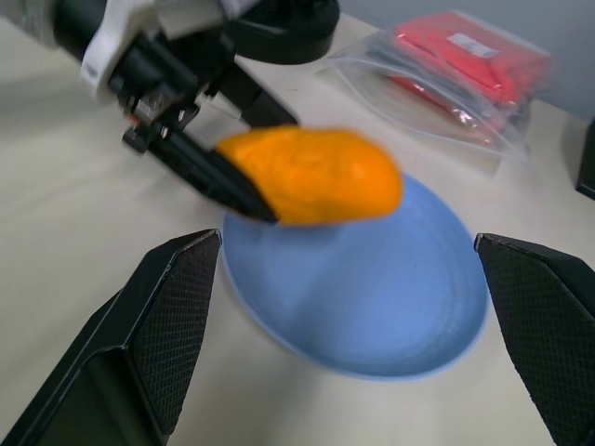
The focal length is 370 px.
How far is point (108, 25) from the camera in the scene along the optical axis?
0.156 meters

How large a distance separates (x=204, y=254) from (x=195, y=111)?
138mm

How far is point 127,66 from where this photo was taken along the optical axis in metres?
0.166

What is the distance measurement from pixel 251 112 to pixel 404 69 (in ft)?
0.811

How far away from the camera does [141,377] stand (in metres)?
0.061

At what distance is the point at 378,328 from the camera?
0.235 meters

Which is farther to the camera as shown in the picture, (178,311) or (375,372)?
(375,372)

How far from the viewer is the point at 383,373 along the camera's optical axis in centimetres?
20.8

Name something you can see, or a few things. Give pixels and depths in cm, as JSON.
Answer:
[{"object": "plate", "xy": [390, 307], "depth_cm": 25.0}, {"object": "fruit", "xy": [312, 174], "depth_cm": 18.8}]

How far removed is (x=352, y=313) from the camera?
0.239m

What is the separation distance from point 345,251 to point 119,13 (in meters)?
0.200

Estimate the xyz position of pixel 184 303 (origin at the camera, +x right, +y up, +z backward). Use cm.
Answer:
(-2.3, -1.7, -7.7)

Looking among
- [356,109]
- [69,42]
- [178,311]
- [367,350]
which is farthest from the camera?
[356,109]

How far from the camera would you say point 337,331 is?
22.6 centimetres

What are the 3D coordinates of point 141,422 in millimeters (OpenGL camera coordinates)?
(-27, -35, -64)

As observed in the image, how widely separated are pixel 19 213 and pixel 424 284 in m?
0.283

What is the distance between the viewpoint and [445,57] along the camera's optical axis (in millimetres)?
434

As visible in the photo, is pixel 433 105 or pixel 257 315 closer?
pixel 257 315
